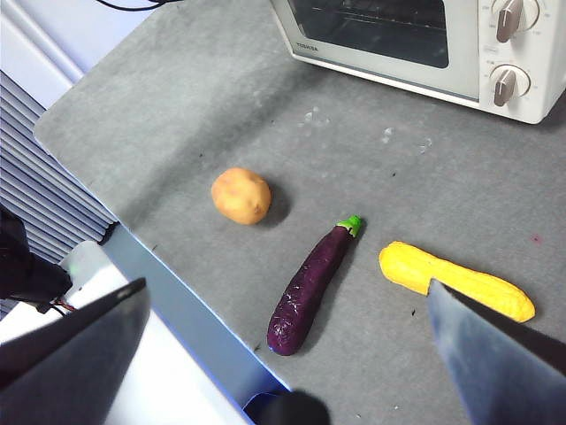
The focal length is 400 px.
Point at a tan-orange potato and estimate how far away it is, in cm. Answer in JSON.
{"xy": [240, 196], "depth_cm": 45.7}
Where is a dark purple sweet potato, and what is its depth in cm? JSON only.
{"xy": [311, 287], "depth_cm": 39.3}
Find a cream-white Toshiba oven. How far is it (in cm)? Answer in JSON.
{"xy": [416, 40], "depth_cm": 42.3}
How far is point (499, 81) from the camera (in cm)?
37.2
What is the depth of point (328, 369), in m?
0.38
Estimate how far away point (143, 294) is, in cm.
12.2
